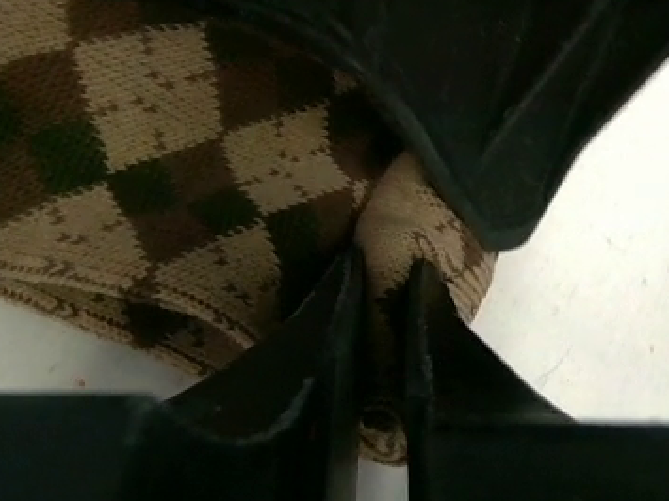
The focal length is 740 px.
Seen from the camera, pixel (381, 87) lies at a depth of 4.2 in.
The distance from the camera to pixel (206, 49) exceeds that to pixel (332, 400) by 1.8 in.
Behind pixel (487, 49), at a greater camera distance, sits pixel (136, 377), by 1.4 in.
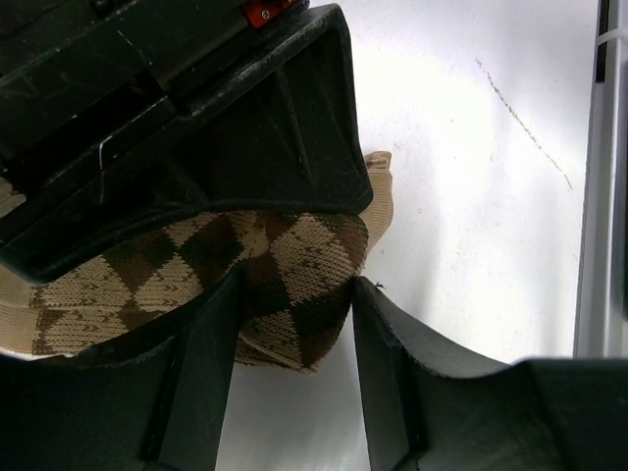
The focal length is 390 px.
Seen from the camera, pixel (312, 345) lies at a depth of 5.8 in.
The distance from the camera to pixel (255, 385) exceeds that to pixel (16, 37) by 3.4 in.
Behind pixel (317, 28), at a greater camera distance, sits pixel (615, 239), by 4.8 in.
